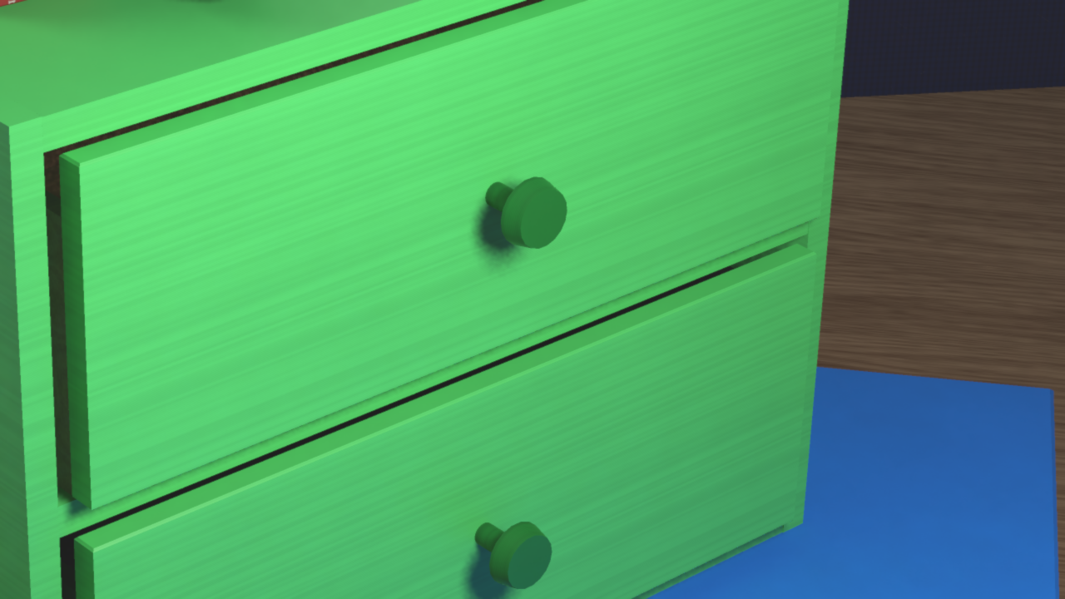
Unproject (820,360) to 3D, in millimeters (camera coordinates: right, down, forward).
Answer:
(304, 65, 3327)

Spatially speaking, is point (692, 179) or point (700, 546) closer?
point (692, 179)

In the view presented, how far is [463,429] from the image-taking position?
1.25 m

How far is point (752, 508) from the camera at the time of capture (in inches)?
55.32

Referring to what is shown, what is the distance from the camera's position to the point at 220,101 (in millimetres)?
1426

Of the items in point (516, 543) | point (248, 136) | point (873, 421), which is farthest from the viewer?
point (873, 421)

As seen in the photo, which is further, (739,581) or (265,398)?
(739,581)

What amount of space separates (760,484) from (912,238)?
7.279ft

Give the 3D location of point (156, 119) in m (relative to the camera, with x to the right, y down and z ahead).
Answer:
(-0.168, -0.080, 1.404)

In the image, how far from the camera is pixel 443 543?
1.27m

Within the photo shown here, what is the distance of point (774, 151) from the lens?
4.331ft

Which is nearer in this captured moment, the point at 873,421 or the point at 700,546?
the point at 700,546

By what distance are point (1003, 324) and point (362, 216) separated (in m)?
2.32

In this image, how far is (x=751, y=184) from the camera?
1.32 m

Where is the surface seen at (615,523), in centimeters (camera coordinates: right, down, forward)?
(3.5, 9.5, 134.0)

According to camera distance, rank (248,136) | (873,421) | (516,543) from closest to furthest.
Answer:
(248,136)
(516,543)
(873,421)

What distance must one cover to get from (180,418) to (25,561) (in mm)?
75

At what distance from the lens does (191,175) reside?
3.610 feet

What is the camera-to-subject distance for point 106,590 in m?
1.15

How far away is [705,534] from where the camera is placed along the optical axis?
1388 mm

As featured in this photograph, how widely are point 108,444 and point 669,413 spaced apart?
0.30 meters

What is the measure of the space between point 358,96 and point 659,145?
0.17 m

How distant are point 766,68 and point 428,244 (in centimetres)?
18.4
